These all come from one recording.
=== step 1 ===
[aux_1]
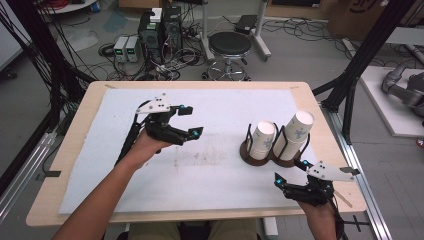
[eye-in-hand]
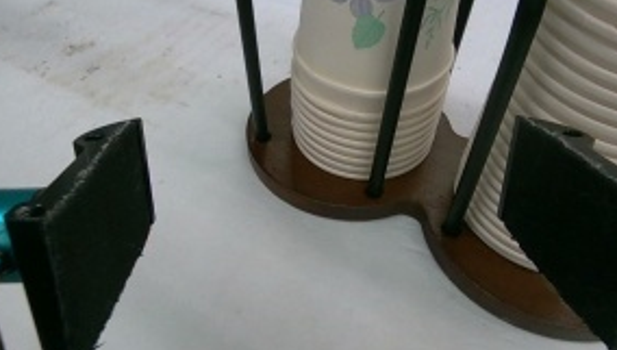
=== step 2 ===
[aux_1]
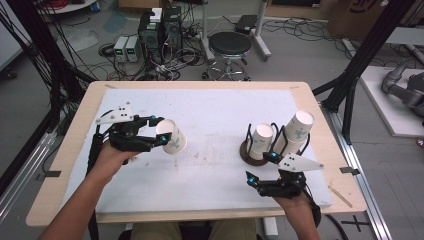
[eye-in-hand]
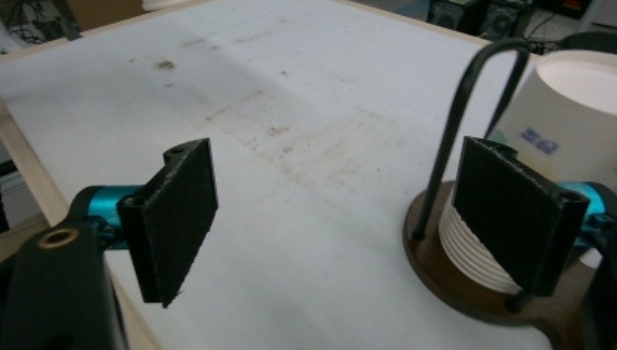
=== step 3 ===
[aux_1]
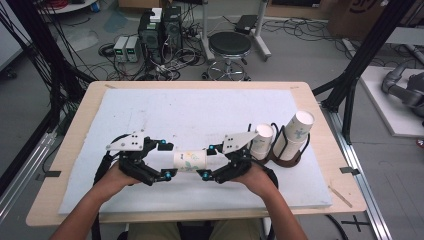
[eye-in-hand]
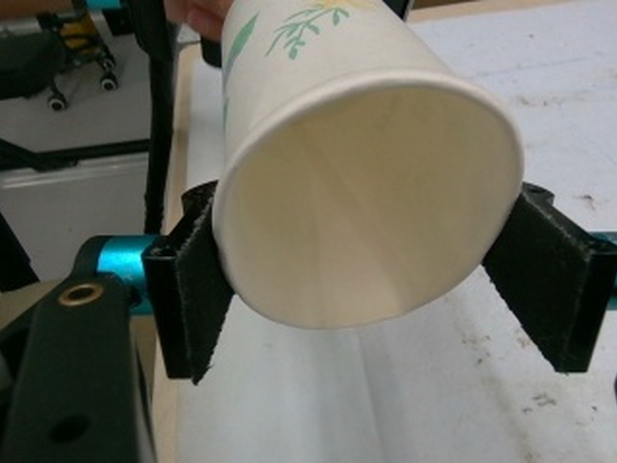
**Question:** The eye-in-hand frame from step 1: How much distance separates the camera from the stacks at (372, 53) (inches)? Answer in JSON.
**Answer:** {"answer_in": 7.1}

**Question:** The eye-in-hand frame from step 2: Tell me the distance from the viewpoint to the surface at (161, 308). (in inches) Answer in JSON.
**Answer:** {"answer_in": 7.6}

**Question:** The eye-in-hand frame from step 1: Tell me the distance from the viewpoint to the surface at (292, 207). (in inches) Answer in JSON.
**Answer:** {"answer_in": 8.9}

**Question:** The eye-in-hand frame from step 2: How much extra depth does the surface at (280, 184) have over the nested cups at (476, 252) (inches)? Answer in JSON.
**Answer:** {"answer_in": 3.2}

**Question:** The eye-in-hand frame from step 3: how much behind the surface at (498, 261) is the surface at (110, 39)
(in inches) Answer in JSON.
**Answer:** {"answer_in": 81.7}

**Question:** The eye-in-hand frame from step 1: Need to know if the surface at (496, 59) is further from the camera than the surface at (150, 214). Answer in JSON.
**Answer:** {"answer": true}

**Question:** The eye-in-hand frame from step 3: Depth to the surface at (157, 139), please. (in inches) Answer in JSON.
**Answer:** {"answer_in": 14.0}

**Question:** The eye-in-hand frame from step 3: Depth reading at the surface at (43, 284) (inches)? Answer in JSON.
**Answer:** {"answer_in": 14.9}

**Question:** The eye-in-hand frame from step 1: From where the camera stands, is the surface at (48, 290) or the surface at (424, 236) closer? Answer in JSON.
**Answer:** {"answer": "surface at (48, 290)"}

